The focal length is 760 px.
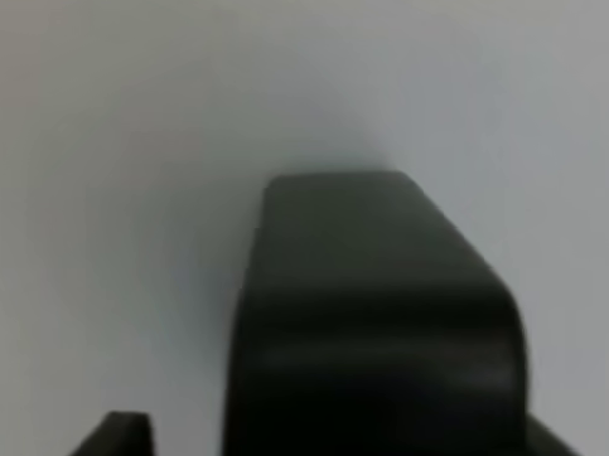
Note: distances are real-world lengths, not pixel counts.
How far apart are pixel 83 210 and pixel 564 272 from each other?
0.115 metres

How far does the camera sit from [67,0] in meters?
0.167

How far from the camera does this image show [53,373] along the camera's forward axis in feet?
0.652

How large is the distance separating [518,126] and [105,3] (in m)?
0.095

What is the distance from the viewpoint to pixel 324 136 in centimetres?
17.5

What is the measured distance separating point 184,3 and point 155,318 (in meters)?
0.077

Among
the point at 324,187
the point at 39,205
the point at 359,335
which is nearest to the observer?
the point at 359,335

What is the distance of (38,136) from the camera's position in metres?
0.178

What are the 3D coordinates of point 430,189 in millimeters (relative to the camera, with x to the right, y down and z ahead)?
(29, -9, 179)

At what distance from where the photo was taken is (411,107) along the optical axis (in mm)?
172

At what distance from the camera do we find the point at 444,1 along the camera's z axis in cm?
16.4

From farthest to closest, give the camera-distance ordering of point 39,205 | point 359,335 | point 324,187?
point 39,205 → point 324,187 → point 359,335

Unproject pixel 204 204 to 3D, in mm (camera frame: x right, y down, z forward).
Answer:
(-24, -6, 182)

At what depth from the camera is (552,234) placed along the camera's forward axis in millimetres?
181

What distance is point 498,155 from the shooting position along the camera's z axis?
0.175m

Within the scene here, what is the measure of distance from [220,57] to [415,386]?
101mm

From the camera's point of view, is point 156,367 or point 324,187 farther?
point 156,367

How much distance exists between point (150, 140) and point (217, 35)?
0.094 ft

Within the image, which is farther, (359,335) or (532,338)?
(532,338)

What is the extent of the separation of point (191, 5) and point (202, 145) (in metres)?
0.031

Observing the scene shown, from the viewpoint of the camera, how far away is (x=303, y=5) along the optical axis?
0.544 ft

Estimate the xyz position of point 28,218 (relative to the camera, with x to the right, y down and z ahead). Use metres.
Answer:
(-0.067, -0.002, 0.185)

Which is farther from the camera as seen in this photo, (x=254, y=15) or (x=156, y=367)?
(x=156, y=367)
